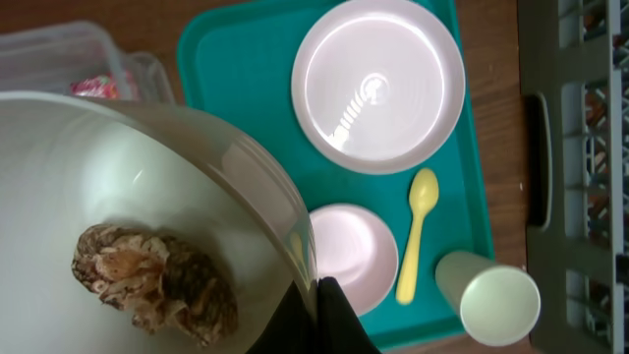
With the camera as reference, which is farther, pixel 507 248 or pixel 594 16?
pixel 507 248

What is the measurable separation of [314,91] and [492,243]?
26.5 centimetres

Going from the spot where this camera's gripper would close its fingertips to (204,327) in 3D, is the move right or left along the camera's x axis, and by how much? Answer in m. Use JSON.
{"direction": "left", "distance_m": 0.044}

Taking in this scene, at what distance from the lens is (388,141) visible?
359 millimetres

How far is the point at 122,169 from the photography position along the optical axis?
0.13 metres

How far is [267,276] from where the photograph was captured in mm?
131

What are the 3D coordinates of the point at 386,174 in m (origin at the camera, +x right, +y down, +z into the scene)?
(0.082, -0.004, 0.366)

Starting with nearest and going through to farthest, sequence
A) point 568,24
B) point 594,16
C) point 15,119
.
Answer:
point 15,119 → point 594,16 → point 568,24

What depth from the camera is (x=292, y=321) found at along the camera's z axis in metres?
0.07

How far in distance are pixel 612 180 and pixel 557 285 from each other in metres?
0.13

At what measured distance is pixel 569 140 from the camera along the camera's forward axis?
12.33 inches

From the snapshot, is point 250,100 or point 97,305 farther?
point 250,100

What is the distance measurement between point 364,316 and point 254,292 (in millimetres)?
286

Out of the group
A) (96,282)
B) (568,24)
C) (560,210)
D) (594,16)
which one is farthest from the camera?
(560,210)

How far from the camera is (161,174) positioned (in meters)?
0.13

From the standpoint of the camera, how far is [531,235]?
372 millimetres

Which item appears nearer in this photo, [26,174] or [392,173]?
[26,174]

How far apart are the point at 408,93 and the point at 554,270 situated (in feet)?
0.82

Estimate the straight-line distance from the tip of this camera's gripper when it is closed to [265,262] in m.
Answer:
0.04

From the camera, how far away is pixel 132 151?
0.13 metres

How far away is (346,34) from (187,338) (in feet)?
1.05

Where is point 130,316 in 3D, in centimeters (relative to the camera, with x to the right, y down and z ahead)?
(-7.8, 5.8, 13.3)

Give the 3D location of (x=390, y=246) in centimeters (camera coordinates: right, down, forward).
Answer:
(8.1, 7.4, 34.3)

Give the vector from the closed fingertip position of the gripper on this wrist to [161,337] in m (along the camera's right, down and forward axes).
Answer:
(-0.063, 0.033, 0.037)

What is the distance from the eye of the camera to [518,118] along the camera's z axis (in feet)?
1.21

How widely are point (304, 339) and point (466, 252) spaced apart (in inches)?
14.04

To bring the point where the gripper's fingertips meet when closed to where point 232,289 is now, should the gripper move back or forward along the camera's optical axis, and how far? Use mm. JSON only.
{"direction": "forward", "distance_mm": 45}
